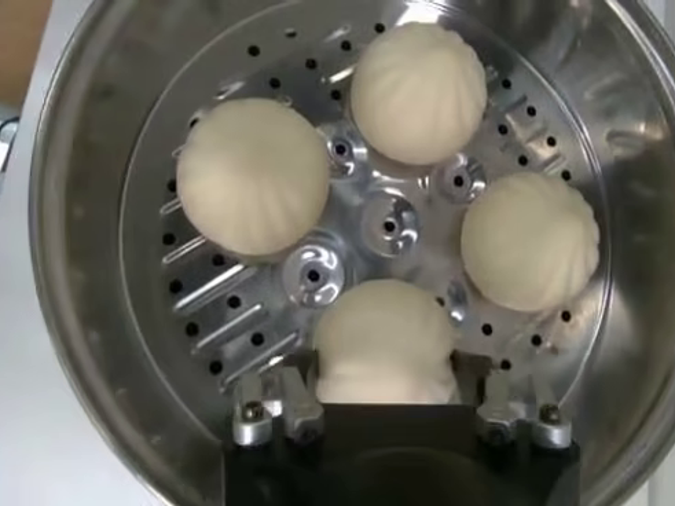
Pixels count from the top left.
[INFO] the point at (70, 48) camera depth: 17.4cm
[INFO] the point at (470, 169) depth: 25.9cm
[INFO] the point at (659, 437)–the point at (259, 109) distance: 22.3cm
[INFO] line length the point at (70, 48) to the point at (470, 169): 19.9cm
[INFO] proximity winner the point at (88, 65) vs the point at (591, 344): The point at (88, 65)
